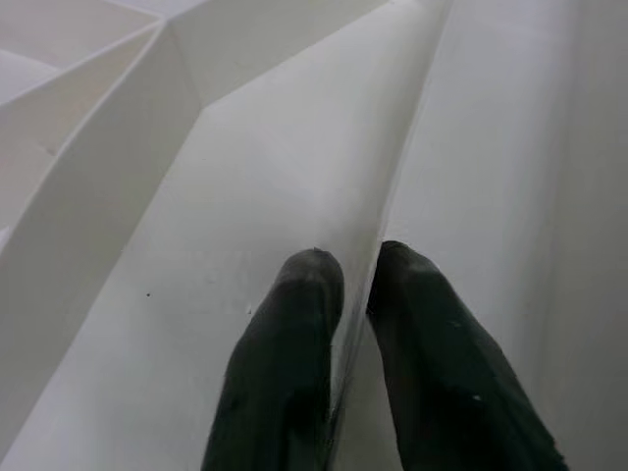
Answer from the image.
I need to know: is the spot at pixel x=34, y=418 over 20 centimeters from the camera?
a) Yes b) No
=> b
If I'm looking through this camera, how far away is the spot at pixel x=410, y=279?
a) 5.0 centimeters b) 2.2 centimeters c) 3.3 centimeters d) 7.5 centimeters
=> d
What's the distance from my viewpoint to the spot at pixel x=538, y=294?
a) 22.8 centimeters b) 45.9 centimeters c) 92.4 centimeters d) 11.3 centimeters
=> d
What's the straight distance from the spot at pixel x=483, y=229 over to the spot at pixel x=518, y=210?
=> 1.6 centimeters
